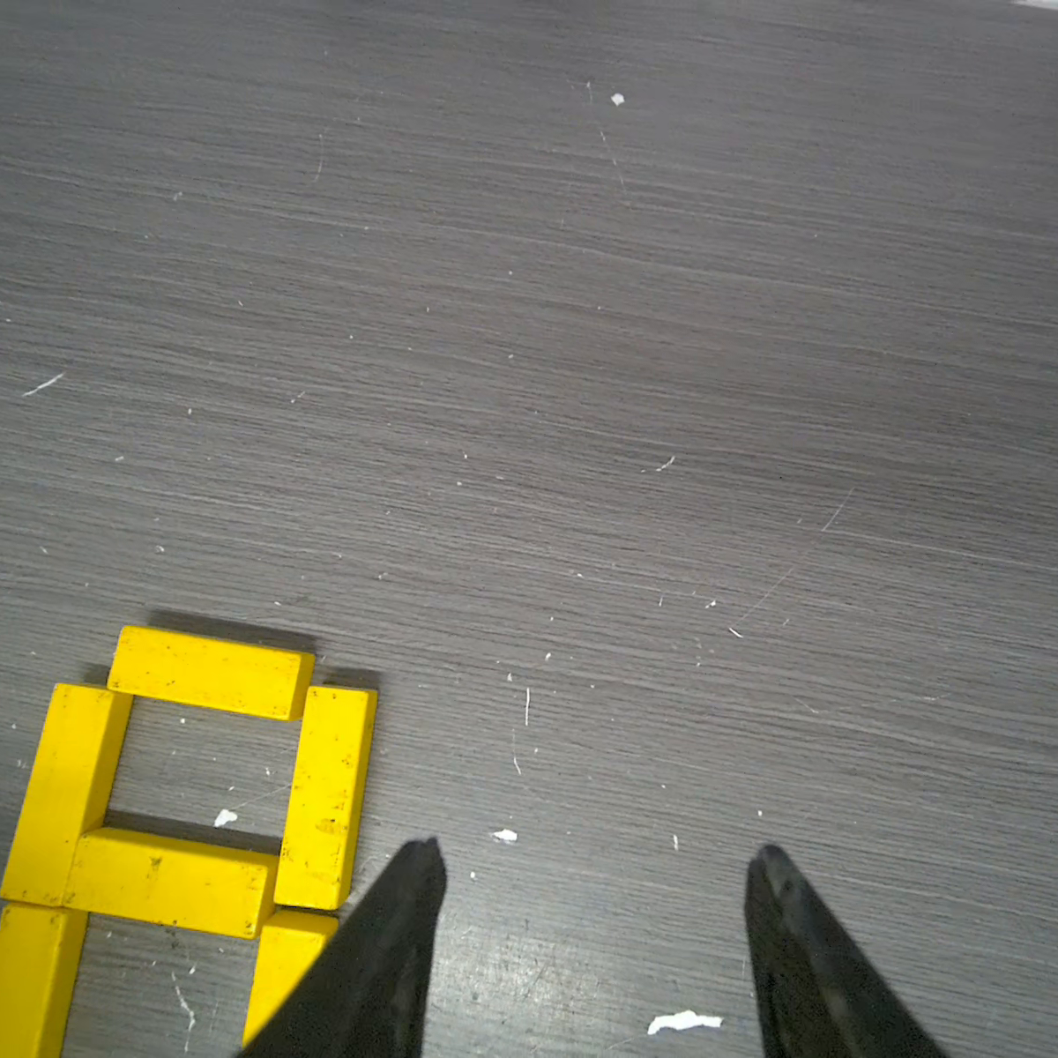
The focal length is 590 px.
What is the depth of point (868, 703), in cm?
29.1
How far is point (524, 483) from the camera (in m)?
0.31
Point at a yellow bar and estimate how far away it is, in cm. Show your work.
Position in the image: (320, 831)
Edges: (291, 792), (362, 802)
Apparent size = √((362 - 291)² + (802 - 792)²) = 72 px
Real size ≈ 3.3 cm
Depth = focal length × real size / apparent size = 590 × 3.3 / 72 = 27.0 cm
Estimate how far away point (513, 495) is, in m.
0.31
